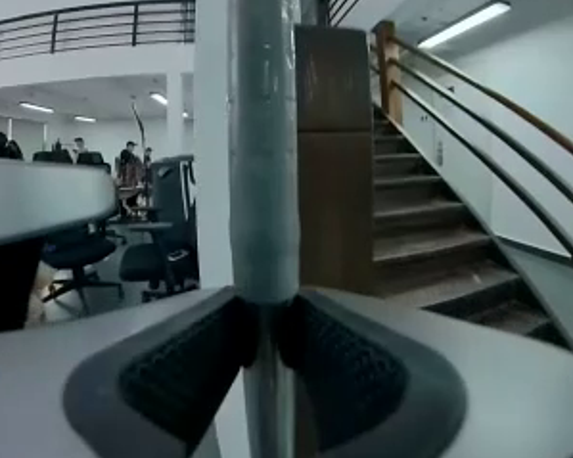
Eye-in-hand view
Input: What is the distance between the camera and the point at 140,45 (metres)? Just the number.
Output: 3.41
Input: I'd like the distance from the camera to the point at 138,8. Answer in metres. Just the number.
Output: 3.24
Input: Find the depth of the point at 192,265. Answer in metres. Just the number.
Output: 1.81
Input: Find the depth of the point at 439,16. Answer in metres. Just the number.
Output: 2.23
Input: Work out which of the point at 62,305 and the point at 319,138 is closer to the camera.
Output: point at 319,138
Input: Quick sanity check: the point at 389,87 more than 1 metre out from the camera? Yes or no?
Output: yes
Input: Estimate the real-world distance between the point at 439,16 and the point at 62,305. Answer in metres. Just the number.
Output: 4.24
